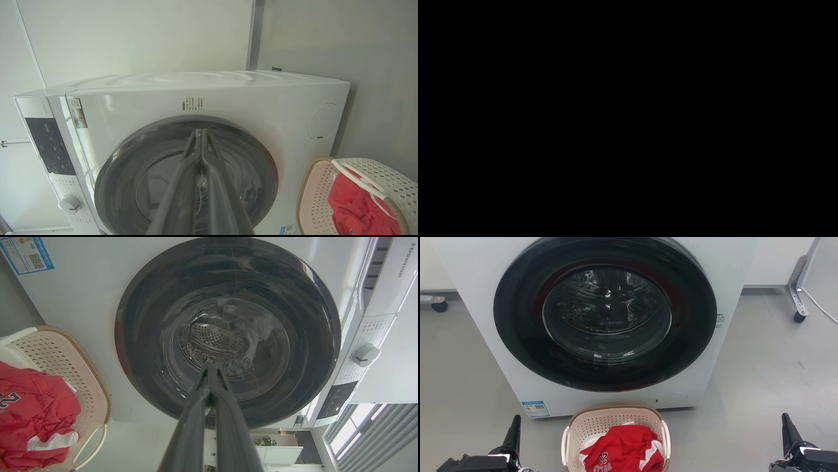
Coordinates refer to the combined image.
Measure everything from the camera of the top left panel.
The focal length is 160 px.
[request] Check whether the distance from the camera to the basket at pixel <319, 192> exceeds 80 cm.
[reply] nope
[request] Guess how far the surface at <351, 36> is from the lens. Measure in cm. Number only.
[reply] 43.6
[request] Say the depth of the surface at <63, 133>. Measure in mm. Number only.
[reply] 392
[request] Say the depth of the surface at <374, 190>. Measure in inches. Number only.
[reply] 11.1
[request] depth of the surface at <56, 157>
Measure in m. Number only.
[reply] 0.416
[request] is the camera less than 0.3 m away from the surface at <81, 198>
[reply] nope
